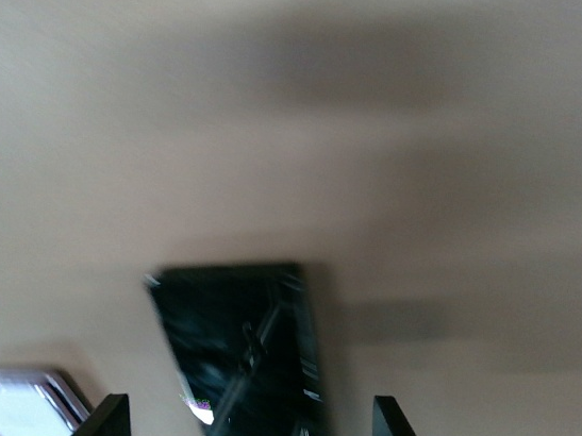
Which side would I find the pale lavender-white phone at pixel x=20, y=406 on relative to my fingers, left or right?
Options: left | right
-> left
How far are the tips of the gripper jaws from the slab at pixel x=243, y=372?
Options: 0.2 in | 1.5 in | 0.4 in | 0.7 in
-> 1.5 in
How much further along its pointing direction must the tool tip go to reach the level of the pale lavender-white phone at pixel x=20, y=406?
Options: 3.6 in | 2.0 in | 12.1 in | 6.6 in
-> 3.6 in
